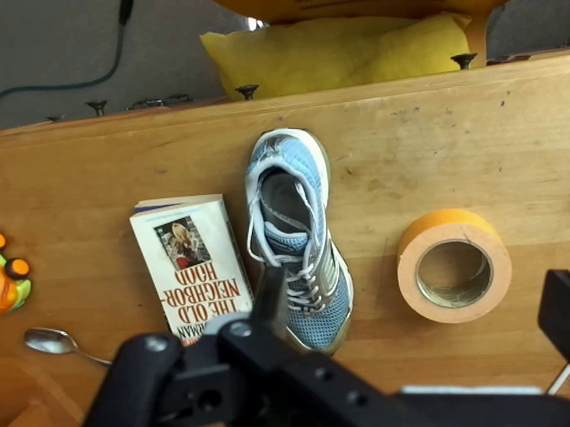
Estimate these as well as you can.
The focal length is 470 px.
I need the width of the orange tape roll at (458, 304). Answer in centimetres. Reply in plain English.
Answer:
The orange tape roll at (458, 304): about 11.6 cm.
